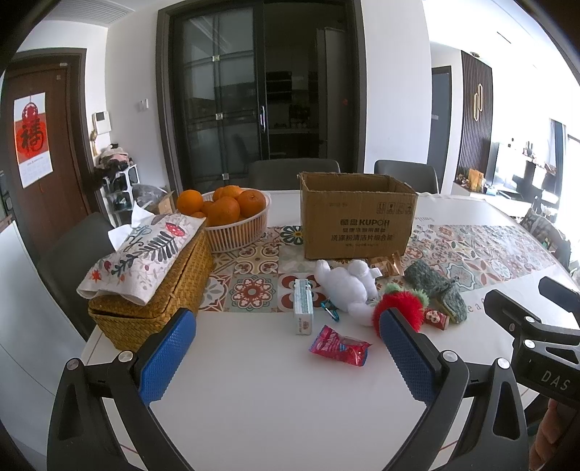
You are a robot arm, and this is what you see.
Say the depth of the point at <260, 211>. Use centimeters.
roughly 51 centimeters
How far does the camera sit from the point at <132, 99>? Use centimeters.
roughly 118 centimeters
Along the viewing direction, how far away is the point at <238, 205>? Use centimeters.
roughly 48 centimeters
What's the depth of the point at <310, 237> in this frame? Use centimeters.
roughly 43 centimeters
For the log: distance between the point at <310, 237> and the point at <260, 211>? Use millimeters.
roughly 144 millimeters
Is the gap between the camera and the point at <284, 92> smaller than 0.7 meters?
nope
